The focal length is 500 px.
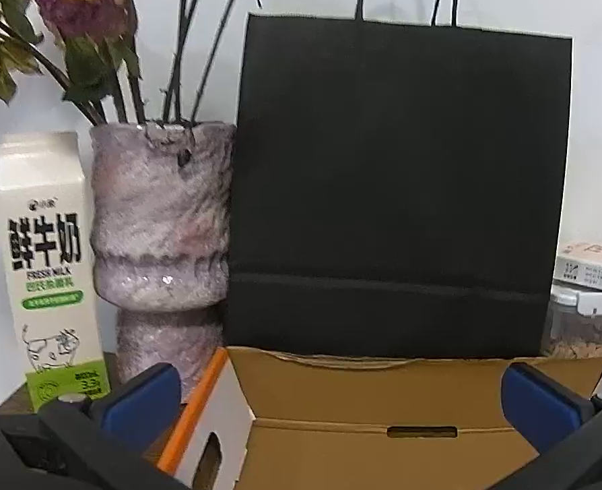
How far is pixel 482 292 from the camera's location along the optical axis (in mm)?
366

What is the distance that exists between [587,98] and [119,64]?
43.3cm

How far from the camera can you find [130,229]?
370 mm

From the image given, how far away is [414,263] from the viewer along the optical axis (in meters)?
0.370

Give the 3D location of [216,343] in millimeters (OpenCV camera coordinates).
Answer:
(-74, 84, 425)

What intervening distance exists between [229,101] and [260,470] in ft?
1.087

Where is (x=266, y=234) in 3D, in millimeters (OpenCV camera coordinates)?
(-26, -8, 379)

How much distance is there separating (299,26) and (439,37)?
10.4 centimetres

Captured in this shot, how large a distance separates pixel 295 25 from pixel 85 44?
17.3 centimetres

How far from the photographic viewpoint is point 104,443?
7.8cm

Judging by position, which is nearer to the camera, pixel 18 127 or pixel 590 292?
pixel 590 292

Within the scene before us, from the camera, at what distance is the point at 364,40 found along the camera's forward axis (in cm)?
34.7

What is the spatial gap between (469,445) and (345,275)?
170mm

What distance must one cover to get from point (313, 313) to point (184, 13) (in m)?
0.241

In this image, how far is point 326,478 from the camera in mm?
330

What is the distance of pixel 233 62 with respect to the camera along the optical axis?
18.11 inches

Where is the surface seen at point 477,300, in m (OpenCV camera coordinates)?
(0.135, 0.043, 0.367)

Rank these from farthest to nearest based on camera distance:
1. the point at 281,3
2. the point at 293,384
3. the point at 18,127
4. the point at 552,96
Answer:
the point at 18,127 > the point at 281,3 > the point at 293,384 > the point at 552,96

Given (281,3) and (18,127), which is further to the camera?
(18,127)

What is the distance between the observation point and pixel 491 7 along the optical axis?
16.62 inches

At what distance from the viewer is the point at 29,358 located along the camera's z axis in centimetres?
35.7

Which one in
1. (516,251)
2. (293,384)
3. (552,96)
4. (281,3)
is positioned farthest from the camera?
(281,3)
